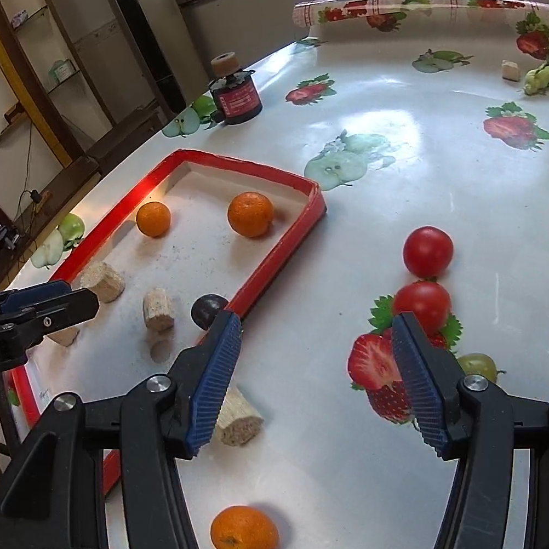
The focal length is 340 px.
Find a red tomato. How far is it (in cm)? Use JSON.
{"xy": [428, 250], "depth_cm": 19.7}
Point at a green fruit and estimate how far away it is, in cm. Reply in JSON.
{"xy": [476, 364], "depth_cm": 14.8}
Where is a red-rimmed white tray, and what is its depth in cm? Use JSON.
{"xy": [200, 258], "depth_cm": 27.2}
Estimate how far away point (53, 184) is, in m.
1.601
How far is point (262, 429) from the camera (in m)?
0.171
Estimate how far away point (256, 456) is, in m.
0.160
